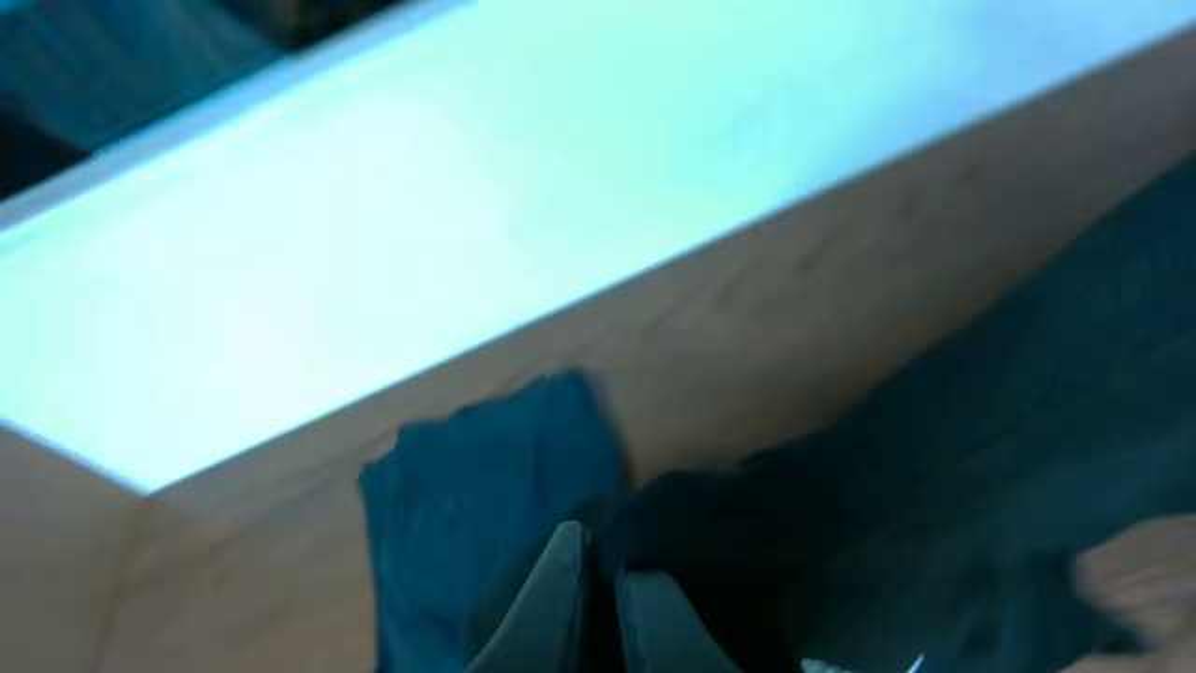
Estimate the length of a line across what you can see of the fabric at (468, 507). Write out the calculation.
Physical span ≈ 27.6 cm
Edge pixels: (378, 607), (584, 380)
Apparent span = √((584 − 378)² + (607 − 380)²) = 307 px
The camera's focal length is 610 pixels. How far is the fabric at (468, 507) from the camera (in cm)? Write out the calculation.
Distance = focal length × physical span ÷ apparent span = 610 × 27.6 ÷ 307 = 54.8 cm
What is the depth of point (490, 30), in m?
0.549
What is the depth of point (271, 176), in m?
0.589
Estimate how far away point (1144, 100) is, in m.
0.692
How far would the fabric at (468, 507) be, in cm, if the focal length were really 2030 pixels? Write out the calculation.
Distance = focal length × physical span ÷ apparent span = 2030 × 27.6 ÷ 307 = 182.5 cm
